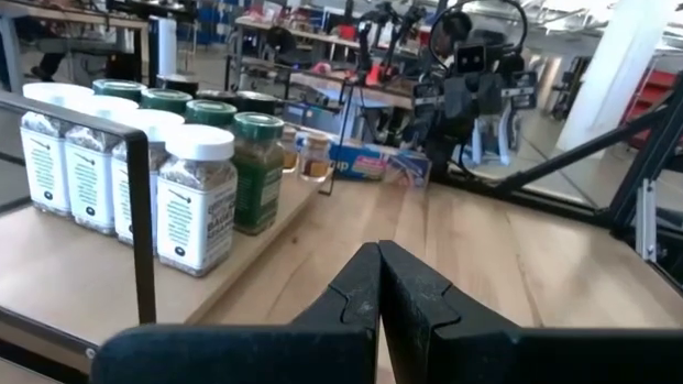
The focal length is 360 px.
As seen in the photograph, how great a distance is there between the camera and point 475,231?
515 millimetres

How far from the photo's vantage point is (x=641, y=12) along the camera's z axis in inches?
122.23

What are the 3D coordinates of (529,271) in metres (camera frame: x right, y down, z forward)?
(0.236, 0.099, 0.440)

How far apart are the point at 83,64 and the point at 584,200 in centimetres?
384.2

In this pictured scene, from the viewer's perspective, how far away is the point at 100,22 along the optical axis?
301.7cm

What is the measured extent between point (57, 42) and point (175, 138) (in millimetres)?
3864

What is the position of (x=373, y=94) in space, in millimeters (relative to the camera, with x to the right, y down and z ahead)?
(192, -588, 2139)

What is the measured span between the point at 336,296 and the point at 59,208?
0.283 meters

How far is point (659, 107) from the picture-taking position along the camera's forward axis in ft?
1.932

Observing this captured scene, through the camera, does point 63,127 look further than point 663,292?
No

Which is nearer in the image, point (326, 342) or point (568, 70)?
point (326, 342)

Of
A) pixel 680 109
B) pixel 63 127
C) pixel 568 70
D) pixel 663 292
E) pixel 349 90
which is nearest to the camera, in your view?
pixel 63 127

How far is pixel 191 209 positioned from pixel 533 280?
39.6cm

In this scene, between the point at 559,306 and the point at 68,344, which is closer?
the point at 68,344

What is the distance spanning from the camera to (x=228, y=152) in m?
0.220

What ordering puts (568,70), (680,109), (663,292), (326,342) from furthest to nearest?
(568,70)
(680,109)
(663,292)
(326,342)

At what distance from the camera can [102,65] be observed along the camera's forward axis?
3184mm

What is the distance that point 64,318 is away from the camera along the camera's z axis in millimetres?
209

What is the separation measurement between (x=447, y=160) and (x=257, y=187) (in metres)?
0.507

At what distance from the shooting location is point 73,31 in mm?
3089

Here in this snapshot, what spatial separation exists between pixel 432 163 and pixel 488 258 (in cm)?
28.0

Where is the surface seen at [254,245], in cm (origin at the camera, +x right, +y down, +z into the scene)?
(-7.3, 4.6, 30.2)

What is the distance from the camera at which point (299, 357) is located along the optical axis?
1.36 inches
